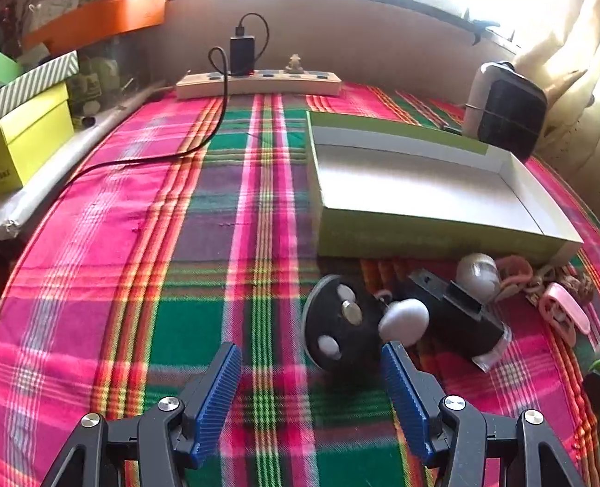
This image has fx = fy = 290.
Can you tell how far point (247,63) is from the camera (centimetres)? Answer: 36.9 centimeters, roughly.
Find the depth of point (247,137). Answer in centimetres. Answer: Roughly 26.6 centimeters from the viewpoint.
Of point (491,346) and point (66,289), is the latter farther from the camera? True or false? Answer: true
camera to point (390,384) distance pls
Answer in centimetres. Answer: It's about 9.4 centimeters away.
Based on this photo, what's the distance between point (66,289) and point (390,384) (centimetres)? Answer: About 18.7 centimeters apart.
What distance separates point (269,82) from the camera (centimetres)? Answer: Roughly 37.6 centimeters from the viewpoint.
